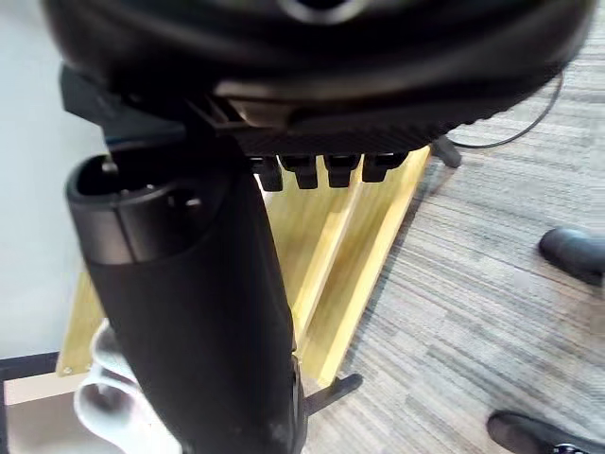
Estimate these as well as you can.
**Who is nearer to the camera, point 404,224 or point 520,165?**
point 520,165

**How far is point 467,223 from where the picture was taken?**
550 millimetres

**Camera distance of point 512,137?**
517 millimetres

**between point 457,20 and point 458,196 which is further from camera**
point 458,196

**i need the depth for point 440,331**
560 millimetres

